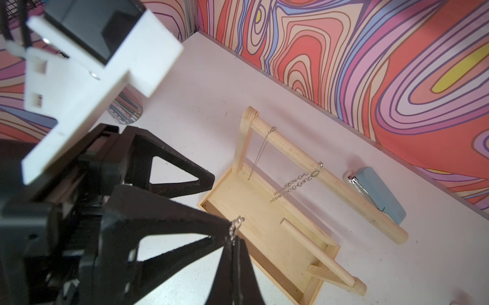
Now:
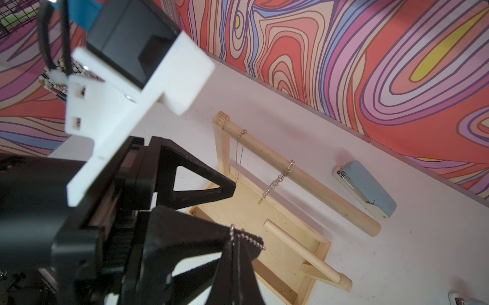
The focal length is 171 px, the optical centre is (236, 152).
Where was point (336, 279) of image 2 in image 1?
[350, 282]
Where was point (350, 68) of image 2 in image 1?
[370, 73]
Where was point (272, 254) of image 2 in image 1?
[280, 252]
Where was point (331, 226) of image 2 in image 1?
[340, 230]
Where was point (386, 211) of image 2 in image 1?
[396, 219]
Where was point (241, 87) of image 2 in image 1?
[256, 84]
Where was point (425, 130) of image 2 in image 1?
[439, 142]
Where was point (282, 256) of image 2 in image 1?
[290, 255]
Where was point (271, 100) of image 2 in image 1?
[285, 99]
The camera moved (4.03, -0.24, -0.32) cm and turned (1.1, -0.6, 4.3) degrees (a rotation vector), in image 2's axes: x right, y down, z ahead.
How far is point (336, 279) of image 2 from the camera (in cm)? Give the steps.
In image 1: (350, 282)
Lens distortion: small, but non-square pixels can throw off triangulation
Depth: about 26.1 cm
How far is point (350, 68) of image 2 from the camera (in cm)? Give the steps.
In image 1: (370, 73)
Lens distortion: small, but non-square pixels can throw off triangulation
Depth: about 45.1 cm
